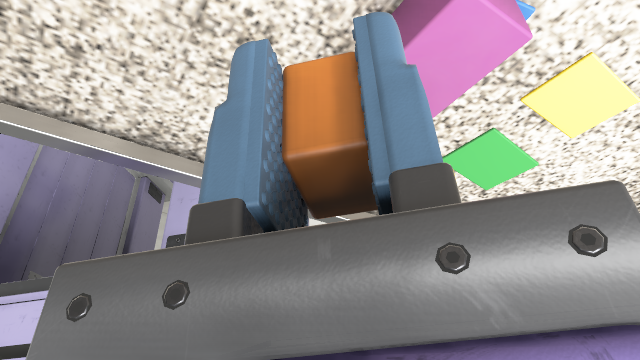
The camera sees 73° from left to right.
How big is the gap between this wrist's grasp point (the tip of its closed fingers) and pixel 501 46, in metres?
0.131

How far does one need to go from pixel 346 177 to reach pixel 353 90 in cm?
2.2

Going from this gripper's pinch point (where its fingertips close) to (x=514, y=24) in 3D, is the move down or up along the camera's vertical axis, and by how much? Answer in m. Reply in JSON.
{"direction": "up", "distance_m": 0.045}

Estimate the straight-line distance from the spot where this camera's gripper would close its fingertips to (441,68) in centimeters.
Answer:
12.1

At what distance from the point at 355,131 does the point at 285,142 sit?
0.68 inches

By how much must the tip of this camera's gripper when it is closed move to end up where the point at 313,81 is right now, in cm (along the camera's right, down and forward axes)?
(-0.4, 0.3, -1.2)

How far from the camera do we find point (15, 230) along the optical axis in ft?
3.069

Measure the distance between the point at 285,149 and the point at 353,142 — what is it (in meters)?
0.017

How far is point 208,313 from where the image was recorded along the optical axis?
0.219 ft

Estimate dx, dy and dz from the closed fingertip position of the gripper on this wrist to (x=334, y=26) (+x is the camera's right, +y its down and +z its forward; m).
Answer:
(0.006, -0.058, 0.121)

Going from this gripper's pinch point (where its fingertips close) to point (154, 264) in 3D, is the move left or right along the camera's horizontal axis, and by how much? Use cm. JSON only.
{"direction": "left", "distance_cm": 3.0}

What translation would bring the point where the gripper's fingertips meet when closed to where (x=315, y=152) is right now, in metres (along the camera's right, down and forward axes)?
(-0.003, 0.023, -0.025)

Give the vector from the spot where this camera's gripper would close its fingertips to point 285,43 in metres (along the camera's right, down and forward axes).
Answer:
(-0.022, -0.051, 0.130)

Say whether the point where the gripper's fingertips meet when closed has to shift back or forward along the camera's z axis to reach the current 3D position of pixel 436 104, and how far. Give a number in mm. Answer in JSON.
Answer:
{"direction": "forward", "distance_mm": 122}

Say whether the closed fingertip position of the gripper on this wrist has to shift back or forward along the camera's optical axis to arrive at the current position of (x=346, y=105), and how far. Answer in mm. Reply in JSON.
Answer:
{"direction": "back", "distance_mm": 20}

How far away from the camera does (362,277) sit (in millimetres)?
64

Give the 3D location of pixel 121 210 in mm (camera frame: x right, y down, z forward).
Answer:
(-589, 90, 1296)

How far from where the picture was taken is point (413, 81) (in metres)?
0.092

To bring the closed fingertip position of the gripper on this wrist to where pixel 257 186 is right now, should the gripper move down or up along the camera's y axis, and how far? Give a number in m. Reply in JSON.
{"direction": "down", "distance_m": 0.031}

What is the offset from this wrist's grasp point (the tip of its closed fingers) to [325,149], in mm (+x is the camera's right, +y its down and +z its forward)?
(-1, 22, -25)
